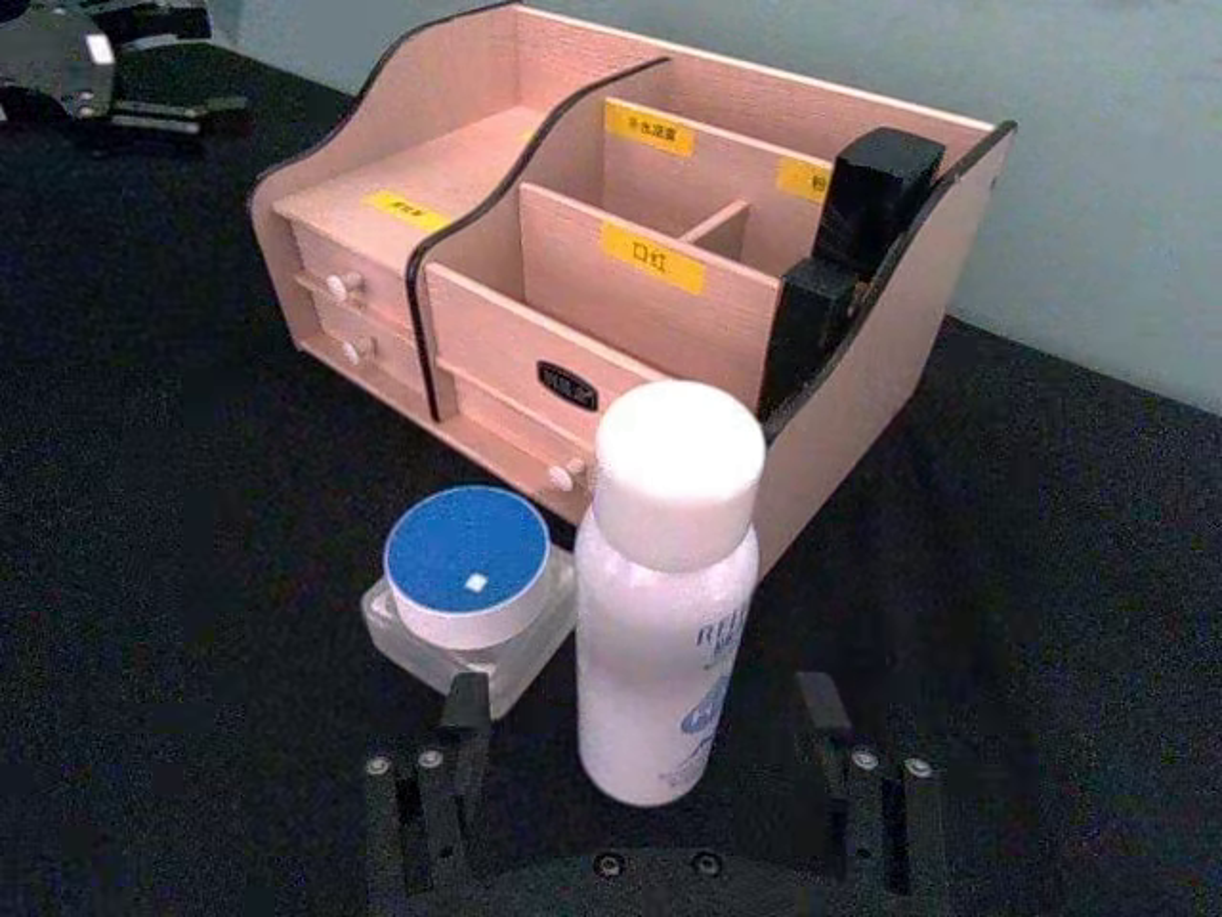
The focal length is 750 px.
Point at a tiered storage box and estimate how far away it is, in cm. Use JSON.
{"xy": [552, 287], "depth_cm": 34.7}
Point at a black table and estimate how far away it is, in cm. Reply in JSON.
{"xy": [172, 574], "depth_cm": 30.2}
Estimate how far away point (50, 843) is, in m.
0.231
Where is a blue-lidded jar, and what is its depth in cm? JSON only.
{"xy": [470, 574], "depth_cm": 23.7}
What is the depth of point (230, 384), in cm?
38.7
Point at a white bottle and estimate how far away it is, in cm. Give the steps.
Location: (659, 633)
Edge pixels: (576, 589), (752, 599)
Size in the image = √((752 - 576)² + (599 - 589)²) = 176 px
Physical size ≈ 4.0 cm
Distance from the camera = focal length × physical size / size in the image = 750 × 4.0 / 176 = 17.0 cm
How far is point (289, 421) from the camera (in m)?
0.368
